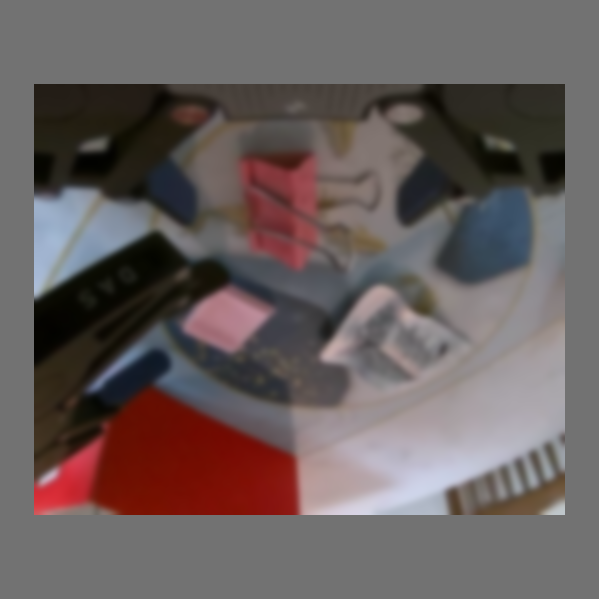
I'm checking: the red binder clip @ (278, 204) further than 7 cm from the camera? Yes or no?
yes
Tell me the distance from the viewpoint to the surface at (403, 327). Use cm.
The depth is 22.5 cm.
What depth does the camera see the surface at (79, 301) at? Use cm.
It's about 9.6 cm away.
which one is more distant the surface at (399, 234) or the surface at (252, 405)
The surface at (252, 405) sits farther back.
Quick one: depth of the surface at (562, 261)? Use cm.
About 20.9 cm.
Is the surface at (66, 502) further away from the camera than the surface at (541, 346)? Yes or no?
no
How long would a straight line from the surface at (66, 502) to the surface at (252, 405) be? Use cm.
It's about 17.2 cm.
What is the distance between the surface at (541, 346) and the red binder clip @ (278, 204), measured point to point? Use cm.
Estimated: 26.5 cm.
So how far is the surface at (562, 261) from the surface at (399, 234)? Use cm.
Approximately 13.5 cm.
